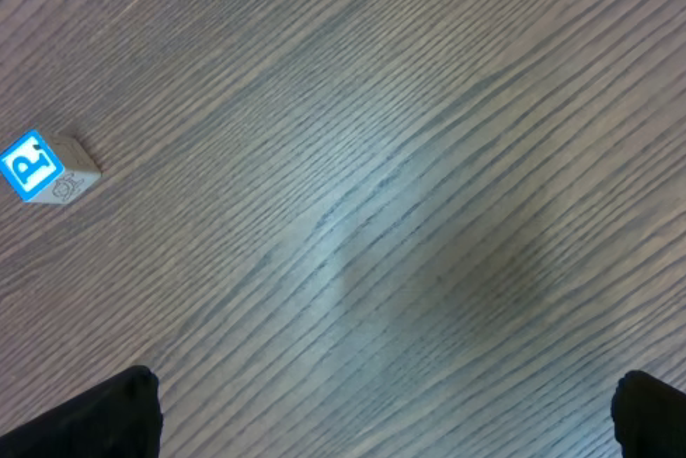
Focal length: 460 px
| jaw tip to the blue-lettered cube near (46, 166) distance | 256 millimetres. |
